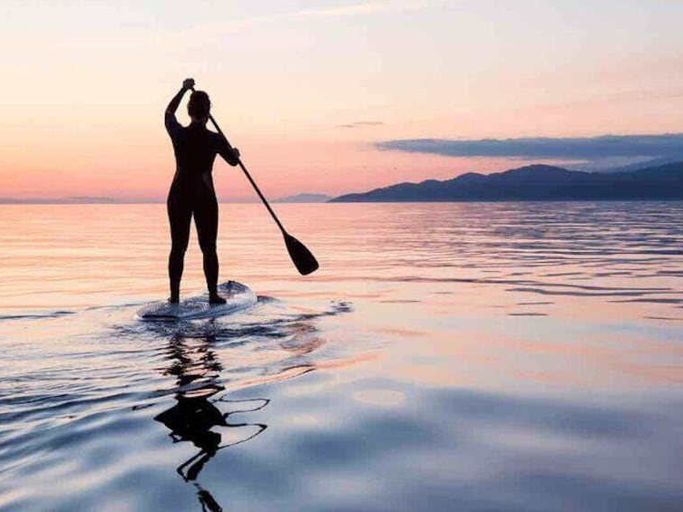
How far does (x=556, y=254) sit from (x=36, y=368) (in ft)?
56.4

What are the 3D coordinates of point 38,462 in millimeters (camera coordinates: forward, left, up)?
(3989, 1607, -1097)

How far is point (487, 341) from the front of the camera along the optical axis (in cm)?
816

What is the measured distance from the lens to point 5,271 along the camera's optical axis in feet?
58.5

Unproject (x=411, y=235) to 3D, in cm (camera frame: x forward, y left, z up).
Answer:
(3439, -316, 94)

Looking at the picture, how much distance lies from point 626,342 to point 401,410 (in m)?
3.74

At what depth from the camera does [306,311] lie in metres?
10.5

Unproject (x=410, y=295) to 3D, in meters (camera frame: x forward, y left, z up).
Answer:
(12.40, -1.12, -0.65)

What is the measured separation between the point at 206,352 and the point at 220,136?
3645 millimetres

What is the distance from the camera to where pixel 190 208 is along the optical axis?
988 cm

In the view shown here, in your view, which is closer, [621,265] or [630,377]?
[630,377]

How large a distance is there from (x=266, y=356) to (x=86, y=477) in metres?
3.34

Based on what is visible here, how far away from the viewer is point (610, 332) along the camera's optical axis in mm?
8648

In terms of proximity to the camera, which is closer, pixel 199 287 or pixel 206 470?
pixel 206 470

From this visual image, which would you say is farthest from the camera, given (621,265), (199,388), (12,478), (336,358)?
(621,265)

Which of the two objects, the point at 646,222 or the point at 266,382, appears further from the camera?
the point at 646,222

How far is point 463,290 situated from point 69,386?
842 centimetres

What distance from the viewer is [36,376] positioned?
6115mm

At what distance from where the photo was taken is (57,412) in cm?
498

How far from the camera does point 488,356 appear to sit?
7318 millimetres

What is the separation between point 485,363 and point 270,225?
158 ft

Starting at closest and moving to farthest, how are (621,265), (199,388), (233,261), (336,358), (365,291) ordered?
(199,388) → (336,358) → (365,291) → (621,265) → (233,261)

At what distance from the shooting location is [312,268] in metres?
11.6
